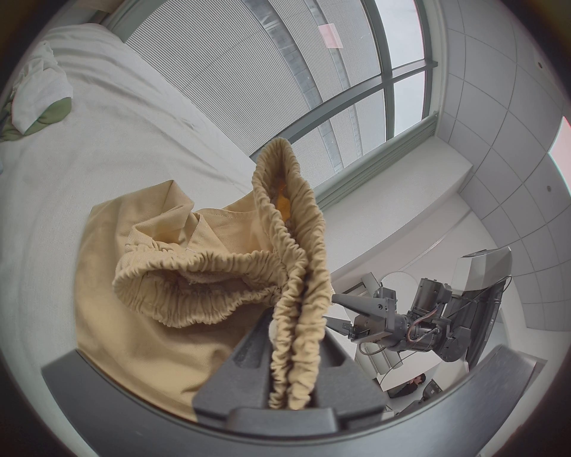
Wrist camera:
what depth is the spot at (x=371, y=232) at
About 67.9 in from the camera.
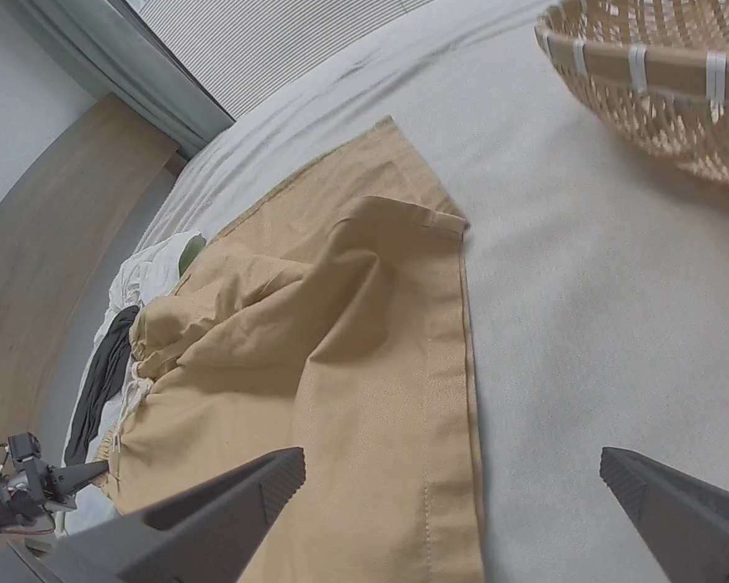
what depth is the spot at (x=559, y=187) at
About 6.4 in from the camera.
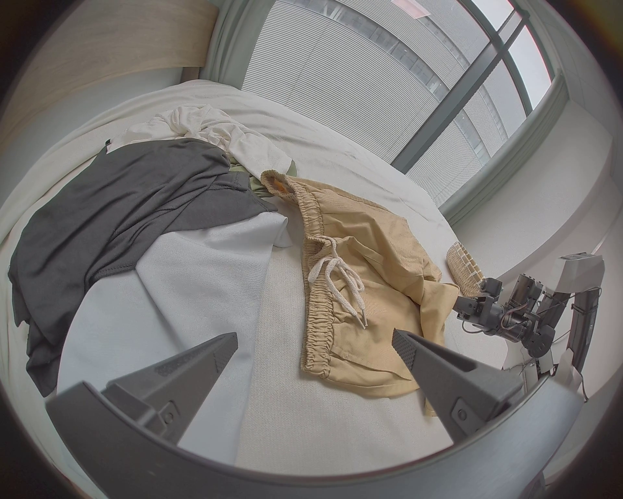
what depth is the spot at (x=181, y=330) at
About 4.1 in from the camera.
